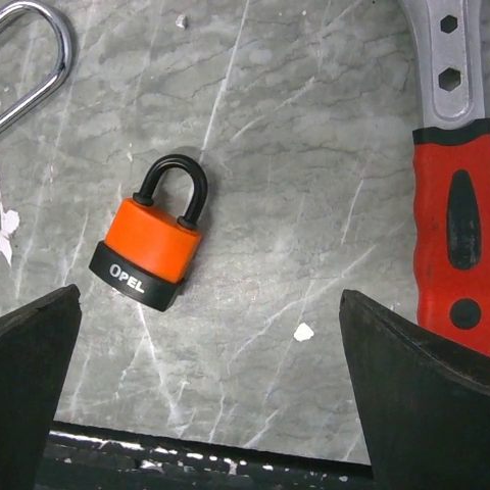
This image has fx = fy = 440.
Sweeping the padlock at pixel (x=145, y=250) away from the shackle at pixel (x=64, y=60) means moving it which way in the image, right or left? right
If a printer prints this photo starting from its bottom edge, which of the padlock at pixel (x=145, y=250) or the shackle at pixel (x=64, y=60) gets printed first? the padlock
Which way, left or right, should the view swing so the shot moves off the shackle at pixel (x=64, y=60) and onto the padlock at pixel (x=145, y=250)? right
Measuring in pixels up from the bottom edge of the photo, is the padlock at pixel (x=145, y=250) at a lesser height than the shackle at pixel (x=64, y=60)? yes
